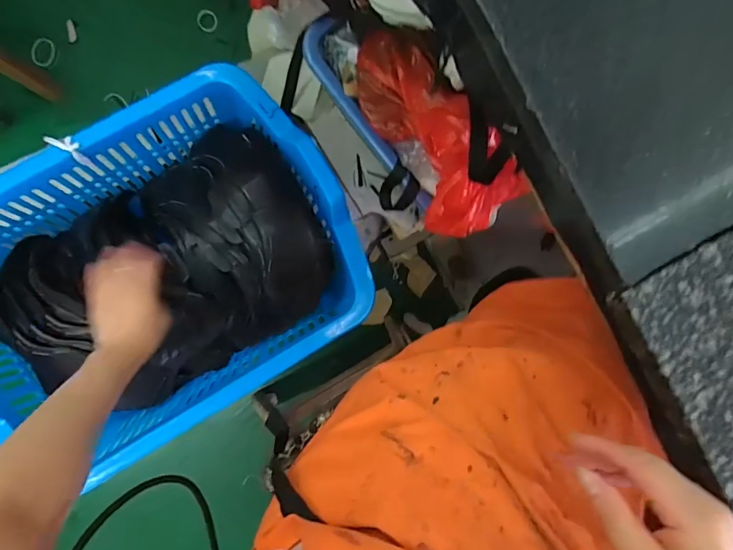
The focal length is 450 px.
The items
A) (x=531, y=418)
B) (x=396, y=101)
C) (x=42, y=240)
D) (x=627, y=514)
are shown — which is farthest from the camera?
(x=42, y=240)

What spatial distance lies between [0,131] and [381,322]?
0.986 metres

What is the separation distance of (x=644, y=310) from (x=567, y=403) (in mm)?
153

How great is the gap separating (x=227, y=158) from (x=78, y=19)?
64.7 cm

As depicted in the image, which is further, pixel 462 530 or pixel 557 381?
pixel 557 381

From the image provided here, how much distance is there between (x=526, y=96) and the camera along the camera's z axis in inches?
11.43

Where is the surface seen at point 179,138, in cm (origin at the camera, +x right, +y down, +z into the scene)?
(-28.0, -20.4, 65.3)

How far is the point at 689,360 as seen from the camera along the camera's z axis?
0.966 feet

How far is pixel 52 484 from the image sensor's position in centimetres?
31.8

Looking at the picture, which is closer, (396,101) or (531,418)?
(531,418)

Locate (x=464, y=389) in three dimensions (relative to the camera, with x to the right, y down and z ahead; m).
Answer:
(0.087, 0.103, 0.412)

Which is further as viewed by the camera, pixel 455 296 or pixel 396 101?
pixel 455 296

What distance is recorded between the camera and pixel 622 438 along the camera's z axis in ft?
1.344

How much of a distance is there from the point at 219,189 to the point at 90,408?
30.0 cm

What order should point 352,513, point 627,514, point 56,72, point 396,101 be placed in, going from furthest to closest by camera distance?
point 56,72 > point 396,101 > point 352,513 > point 627,514

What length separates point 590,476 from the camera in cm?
29.2

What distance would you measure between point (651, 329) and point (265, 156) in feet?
1.592

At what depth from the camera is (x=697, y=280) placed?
0.977 feet

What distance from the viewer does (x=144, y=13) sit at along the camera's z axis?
0.937 m

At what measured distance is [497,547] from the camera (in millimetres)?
339

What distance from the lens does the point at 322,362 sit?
102.3cm

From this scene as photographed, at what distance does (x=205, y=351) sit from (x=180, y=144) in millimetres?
317

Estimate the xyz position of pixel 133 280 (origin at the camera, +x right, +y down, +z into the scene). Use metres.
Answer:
(-0.270, 0.006, 0.504)
